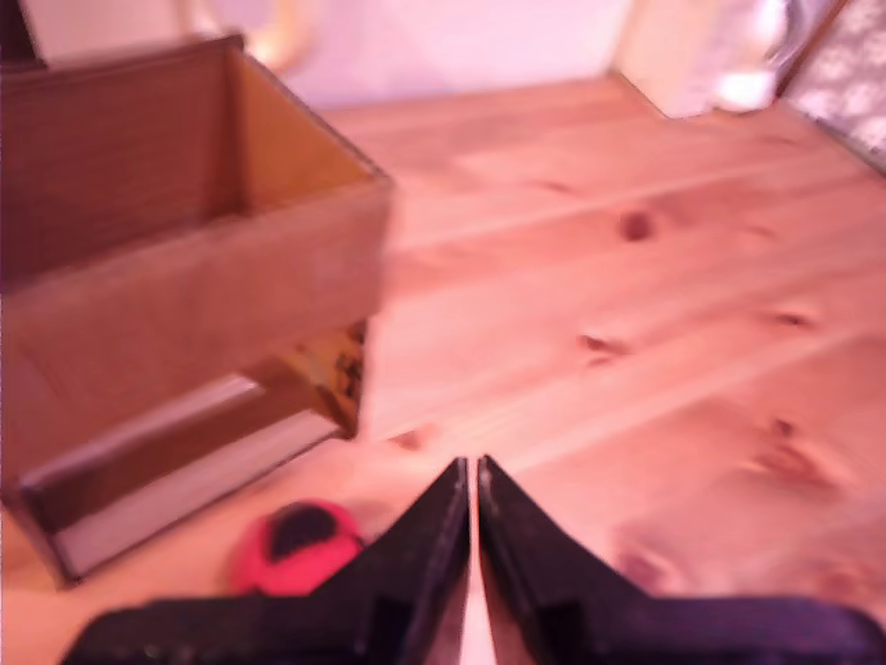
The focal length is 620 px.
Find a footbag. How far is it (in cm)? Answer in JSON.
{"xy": [296, 547], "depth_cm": 26.9}
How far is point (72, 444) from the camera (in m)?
0.20
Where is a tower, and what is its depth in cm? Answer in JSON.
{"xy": [182, 263], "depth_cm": 17.8}
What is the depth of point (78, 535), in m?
0.27
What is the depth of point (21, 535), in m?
0.28
